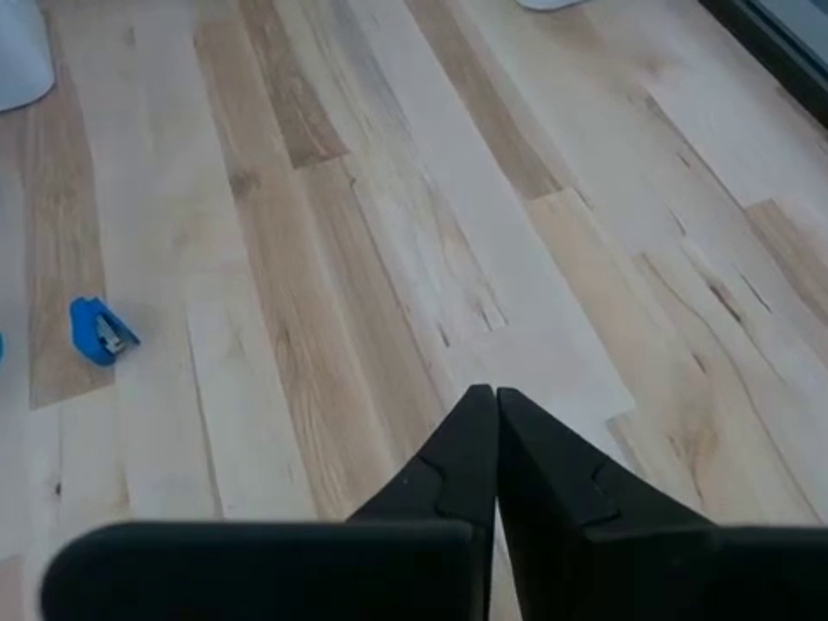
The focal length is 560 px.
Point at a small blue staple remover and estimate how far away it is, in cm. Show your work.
Pixel: (106, 337)
Edges: (71, 307), (118, 353)
Apparent span = sqrt((118 - 71)^2 + (353 - 307)^2) = 66 px
True span: about 3.7 cm
Depth = focal length * true span / apparent span = 560 * 3.7 / 66 = 31.4 cm
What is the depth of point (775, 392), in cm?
30.2
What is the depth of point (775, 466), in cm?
28.3
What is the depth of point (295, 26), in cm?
45.8
